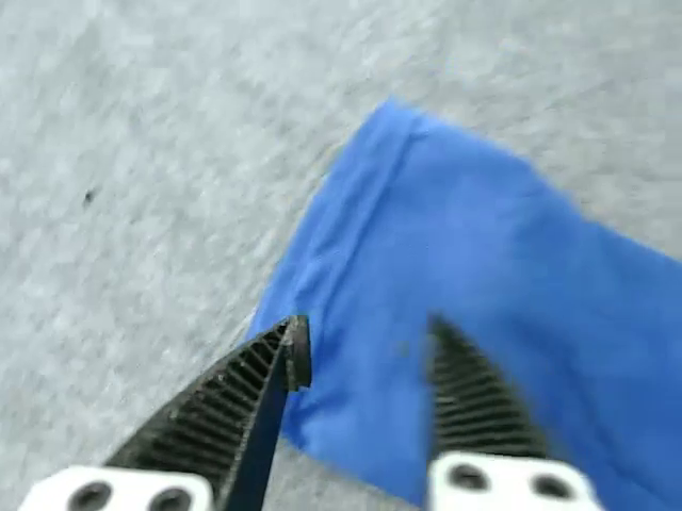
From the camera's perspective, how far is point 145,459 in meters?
0.081

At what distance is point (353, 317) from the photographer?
22.0 centimetres

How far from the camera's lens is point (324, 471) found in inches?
8.43

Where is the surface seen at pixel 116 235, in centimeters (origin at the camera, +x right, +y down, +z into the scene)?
(-9.7, -0.6, 22.2)

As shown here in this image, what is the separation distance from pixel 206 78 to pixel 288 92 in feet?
0.128

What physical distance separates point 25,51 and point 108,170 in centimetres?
7.0

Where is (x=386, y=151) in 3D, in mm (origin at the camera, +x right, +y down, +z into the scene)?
(27, -45, 224)

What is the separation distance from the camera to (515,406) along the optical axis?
92 millimetres

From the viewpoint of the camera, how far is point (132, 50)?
8.98 inches

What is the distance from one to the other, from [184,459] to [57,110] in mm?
202

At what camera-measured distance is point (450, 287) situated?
8.76 inches

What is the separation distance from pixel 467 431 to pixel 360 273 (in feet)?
0.448

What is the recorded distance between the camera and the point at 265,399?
0.101m

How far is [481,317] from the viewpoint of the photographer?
0.220m

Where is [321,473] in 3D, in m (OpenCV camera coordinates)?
(-0.003, 0.099, 0.214)

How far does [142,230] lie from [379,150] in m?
0.115

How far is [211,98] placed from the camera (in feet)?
0.747

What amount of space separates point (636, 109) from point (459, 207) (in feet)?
0.343
